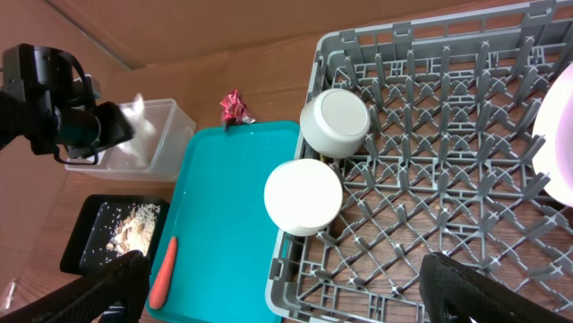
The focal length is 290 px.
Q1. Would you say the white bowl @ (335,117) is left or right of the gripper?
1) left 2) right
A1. 2)

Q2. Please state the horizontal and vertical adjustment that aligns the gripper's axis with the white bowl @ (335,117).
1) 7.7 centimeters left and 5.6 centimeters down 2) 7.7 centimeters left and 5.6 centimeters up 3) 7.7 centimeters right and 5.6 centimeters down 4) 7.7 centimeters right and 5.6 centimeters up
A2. 3)

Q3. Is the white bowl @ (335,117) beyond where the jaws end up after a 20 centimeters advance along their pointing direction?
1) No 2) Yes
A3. 2)

